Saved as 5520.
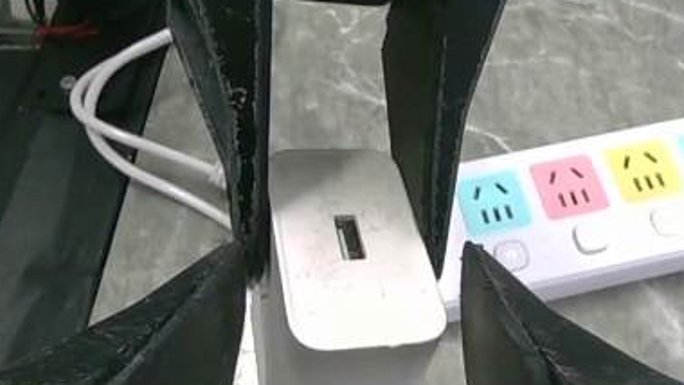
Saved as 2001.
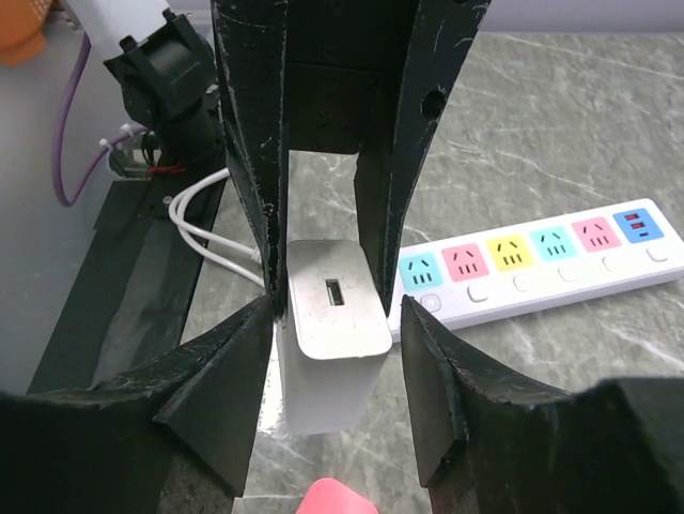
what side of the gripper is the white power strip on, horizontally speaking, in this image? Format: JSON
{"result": "right"}
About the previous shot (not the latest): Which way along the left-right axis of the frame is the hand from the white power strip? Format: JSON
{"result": "left"}
